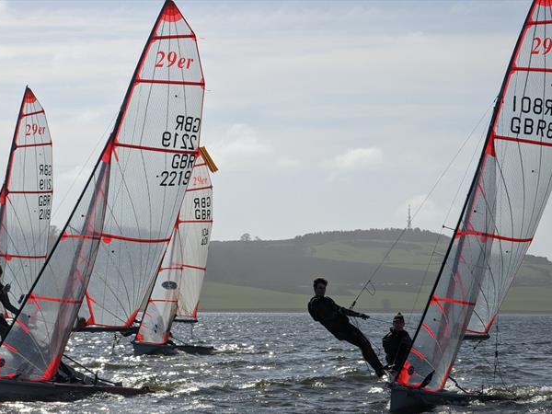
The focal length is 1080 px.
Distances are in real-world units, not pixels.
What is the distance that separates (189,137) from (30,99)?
8.73m

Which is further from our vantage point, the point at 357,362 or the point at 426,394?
the point at 357,362

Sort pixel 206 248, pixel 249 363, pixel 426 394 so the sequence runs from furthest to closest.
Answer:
1. pixel 206 248
2. pixel 249 363
3. pixel 426 394

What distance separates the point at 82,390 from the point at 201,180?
19.2m

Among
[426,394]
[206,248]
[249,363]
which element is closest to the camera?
[426,394]

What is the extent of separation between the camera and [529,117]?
22.2 meters

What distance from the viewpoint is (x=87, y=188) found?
78.3 ft

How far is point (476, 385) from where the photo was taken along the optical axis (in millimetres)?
29024

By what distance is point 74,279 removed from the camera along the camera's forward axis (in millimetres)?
23331

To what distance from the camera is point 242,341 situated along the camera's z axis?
182ft

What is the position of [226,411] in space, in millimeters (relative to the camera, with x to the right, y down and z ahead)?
(-1029, 4281, 22614)

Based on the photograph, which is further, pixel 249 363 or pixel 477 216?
pixel 249 363

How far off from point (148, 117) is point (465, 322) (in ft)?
27.2

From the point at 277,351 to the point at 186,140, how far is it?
70.2 ft

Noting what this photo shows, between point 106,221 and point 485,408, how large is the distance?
362 inches

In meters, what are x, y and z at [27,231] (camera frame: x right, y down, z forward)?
(-7.12, 0.70, 30.97)

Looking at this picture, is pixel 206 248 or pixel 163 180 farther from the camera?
pixel 206 248

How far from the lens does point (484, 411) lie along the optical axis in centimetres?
2206

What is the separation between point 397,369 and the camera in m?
22.9

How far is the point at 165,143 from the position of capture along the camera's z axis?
965 inches

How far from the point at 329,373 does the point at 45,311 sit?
12102 millimetres

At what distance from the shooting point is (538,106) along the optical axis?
875 inches

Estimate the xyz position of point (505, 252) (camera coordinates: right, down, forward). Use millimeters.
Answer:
(4797, 952, 22574)
